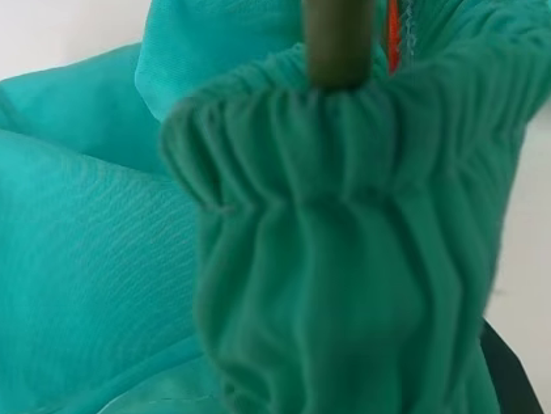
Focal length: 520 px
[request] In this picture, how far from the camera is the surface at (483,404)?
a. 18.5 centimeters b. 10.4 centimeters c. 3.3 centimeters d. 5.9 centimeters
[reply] d.
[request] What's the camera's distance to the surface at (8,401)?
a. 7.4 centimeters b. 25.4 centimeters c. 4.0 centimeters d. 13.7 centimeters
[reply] d.
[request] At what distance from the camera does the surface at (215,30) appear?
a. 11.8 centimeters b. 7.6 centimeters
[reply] a.
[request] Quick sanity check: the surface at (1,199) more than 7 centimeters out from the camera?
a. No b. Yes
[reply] b.
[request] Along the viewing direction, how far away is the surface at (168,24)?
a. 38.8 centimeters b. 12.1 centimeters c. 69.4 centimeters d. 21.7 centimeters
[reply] b.
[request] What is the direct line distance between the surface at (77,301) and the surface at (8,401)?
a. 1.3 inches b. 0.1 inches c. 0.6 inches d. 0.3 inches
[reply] a.
